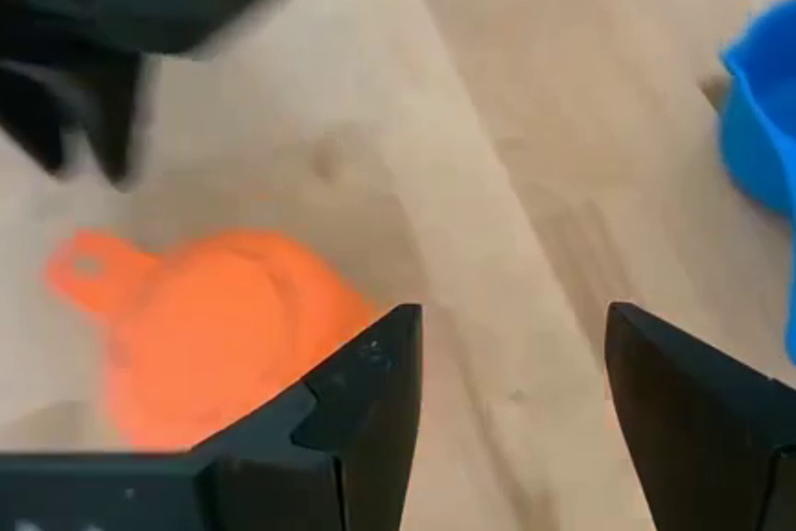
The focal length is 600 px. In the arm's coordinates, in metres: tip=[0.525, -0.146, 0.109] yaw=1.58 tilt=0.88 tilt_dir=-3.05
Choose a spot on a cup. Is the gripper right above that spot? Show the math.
Cup: at (218, 358)
Going straight down, the gripper lands at: (522, 449)
Gap right in the image ~ -0.109 m
Gap up in the image ~ 0.031 m
Image right, in the arm's axes = (cos(yaw), sin(yaw)) = (cos(1.58), sin(1.58)) = (-0.009, 1.000)
Image up, in the arm's axes = (-sin(yaw), cos(yaw)) = (-1.000, -0.009)
Move = gap right * image right + gap up * image up = -0.109 * (-0.009, 1.000) + 0.031 * (-1.000, -0.009) = (-0.030, -0.109) m
New position = tip + move = (0.525, -0.146) + (-0.030, -0.109) = (0.495, -0.255) m
Distance to move = sqrt((-0.030)**2 + (-0.109)**2) = 0.113 m
Lined up (within 0.02 m)? 0.113 >= 0.02, so no
